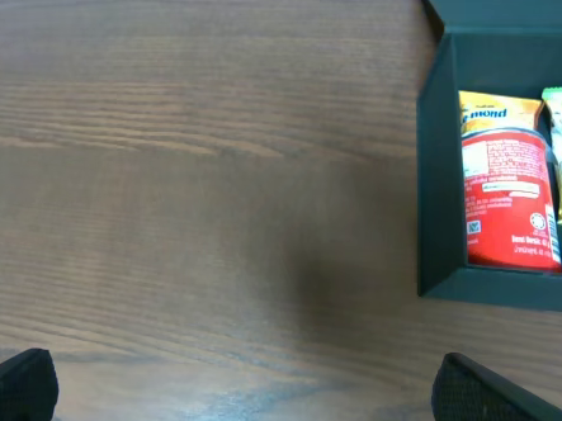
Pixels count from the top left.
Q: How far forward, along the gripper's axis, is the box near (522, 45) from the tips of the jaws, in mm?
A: 256 mm
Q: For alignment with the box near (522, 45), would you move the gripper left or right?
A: Right
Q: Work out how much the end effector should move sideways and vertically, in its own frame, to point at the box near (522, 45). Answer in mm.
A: 205 mm to the right and 61 mm up
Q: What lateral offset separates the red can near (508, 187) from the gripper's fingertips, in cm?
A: 16.8 cm to the right
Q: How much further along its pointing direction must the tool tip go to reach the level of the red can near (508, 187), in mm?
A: 171 mm
